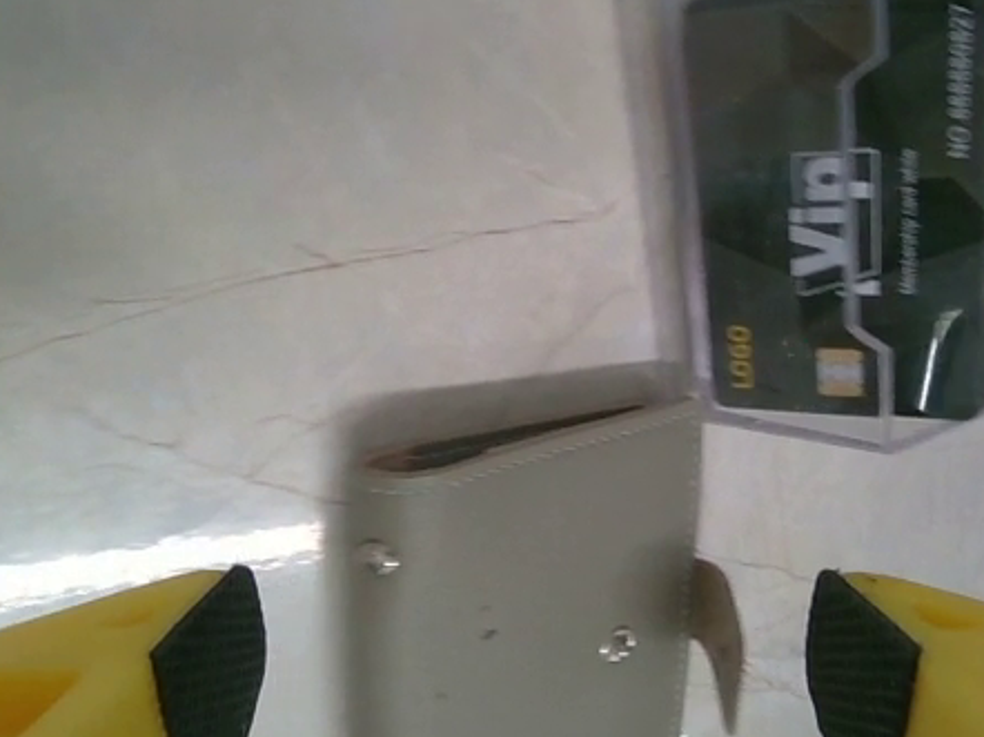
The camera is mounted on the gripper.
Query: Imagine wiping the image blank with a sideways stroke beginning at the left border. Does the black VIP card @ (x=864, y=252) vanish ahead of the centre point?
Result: No
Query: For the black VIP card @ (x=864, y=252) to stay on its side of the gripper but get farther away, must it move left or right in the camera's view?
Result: Right
